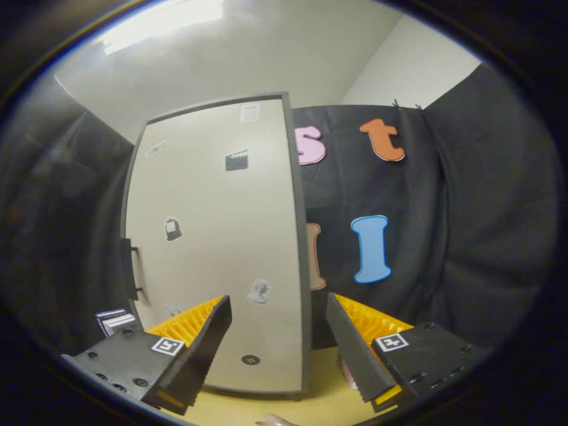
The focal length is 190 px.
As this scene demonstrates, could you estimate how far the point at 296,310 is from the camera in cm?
28.4

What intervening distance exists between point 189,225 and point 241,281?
0.471 feet

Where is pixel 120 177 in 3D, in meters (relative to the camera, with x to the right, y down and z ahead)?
(-0.958, -0.253, 0.820)

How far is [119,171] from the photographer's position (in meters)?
0.807

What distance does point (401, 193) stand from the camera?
2.278 feet

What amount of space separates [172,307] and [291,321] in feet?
0.756

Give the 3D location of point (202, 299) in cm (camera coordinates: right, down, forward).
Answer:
(-14.4, 17.5, 29.0)

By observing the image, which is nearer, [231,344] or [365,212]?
[231,344]

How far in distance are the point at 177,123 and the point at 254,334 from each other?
0.536m

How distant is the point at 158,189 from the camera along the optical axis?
32.6 cm

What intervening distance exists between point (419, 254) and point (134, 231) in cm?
92.4

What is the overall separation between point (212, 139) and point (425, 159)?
84.1cm

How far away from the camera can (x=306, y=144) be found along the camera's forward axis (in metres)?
0.767

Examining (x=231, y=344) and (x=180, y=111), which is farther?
(x=180, y=111)

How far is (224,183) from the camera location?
0.328m

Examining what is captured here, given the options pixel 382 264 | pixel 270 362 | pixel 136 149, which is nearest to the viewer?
pixel 270 362

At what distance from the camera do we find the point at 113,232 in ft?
2.435

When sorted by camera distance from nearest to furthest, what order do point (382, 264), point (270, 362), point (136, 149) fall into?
1. point (270, 362)
2. point (136, 149)
3. point (382, 264)

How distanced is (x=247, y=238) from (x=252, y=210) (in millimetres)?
53

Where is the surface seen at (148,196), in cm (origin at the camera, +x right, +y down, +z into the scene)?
(-27.5, -4.3, 32.3)

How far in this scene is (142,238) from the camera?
30.9 centimetres

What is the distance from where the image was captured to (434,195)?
636 millimetres

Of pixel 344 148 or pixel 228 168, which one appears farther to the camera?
pixel 344 148
